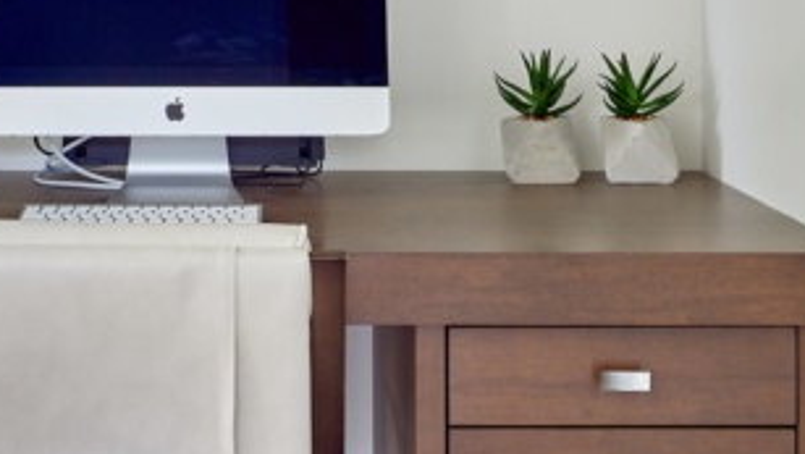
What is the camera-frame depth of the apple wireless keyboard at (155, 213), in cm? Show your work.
Opposite edges: (20, 214), (261, 214)
Physical size across the view ≈ 30.8 cm
Size in the image = 261 - 20 = 241 px
Focal length ≈ 1210 px
Distance from the camera = focal length × physical size / size in the image = 1210 × 30.8 / 241 = 154.6 cm
